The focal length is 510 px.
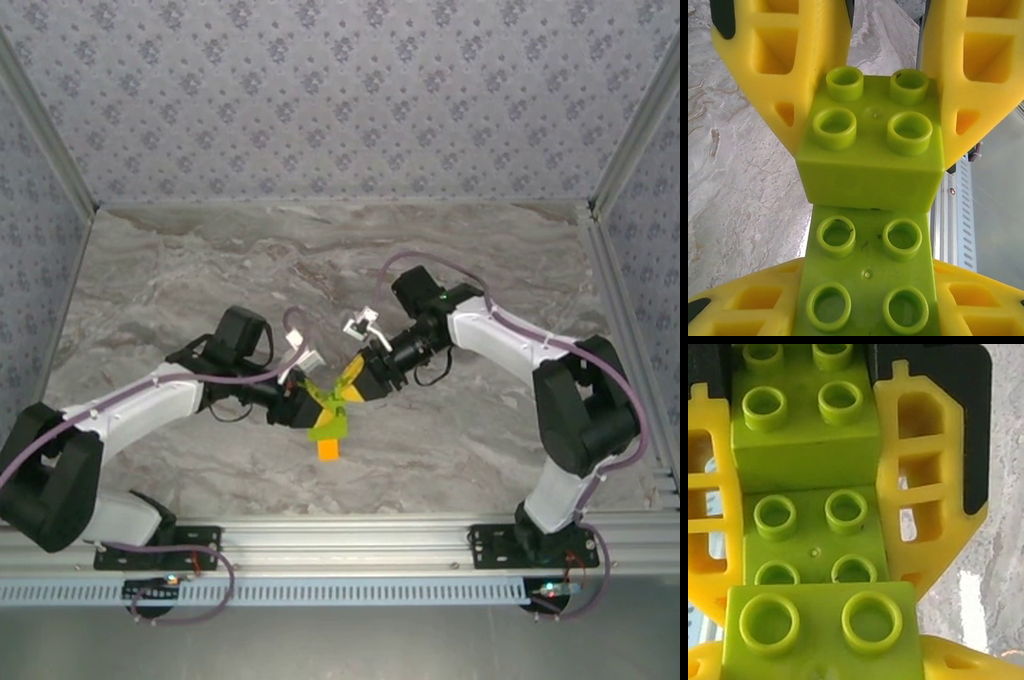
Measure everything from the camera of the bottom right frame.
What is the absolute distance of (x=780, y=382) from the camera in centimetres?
11.2

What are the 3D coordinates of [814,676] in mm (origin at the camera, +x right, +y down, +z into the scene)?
(-6, 25, 79)

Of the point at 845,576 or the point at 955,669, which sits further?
the point at 845,576

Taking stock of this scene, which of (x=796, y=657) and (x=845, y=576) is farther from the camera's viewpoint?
(x=845, y=576)

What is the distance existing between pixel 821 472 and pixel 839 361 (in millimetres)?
25

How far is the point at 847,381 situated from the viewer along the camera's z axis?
0.113 metres

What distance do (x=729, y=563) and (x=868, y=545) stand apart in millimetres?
33

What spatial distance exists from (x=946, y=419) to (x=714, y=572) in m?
0.064

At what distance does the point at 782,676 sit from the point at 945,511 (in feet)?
0.192

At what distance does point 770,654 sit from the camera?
79 millimetres

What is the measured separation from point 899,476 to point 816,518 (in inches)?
1.03

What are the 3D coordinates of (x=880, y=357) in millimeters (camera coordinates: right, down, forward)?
(5, -33, 106)

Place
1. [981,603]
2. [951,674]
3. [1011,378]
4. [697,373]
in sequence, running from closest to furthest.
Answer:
[951,674] < [697,373] < [981,603] < [1011,378]

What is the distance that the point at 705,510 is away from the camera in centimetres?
11.8

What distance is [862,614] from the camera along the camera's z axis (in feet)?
0.277

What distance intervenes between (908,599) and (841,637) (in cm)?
1.3

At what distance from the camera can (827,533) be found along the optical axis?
113 mm

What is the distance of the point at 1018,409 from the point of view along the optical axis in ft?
0.925

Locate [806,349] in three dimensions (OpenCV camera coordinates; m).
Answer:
(-0.012, -0.038, 0.117)

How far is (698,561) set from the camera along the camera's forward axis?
0.119 metres

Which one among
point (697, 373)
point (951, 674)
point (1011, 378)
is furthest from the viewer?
point (1011, 378)

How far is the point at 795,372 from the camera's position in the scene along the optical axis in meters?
0.114

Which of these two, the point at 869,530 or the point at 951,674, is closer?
the point at 951,674
